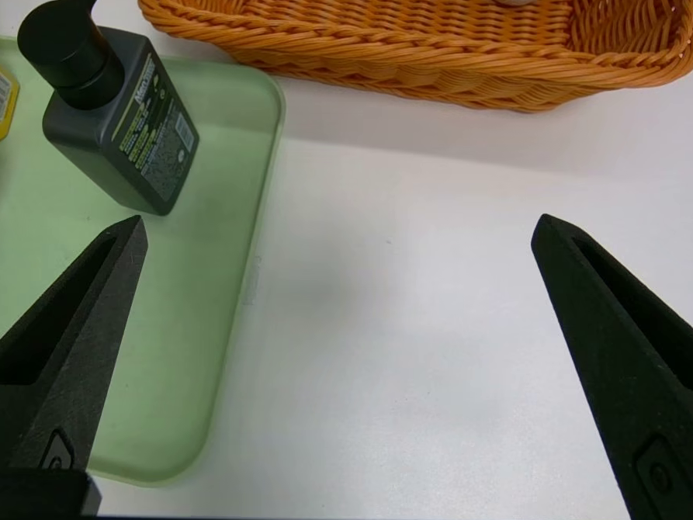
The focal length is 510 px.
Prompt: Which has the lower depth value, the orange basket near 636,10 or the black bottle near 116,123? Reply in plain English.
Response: In the depth comparison of the orange basket near 636,10 and the black bottle near 116,123, the closer one is the black bottle.

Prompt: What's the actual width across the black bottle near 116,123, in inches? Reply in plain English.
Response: The physical width of the black bottle near 116,123 comes out to 2.7 inches.

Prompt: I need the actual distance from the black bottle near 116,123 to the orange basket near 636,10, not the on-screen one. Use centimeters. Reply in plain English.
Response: The segment joining the black bottle near 116,123 and the orange basket near 636,10 has a length of 28.9 centimeters.

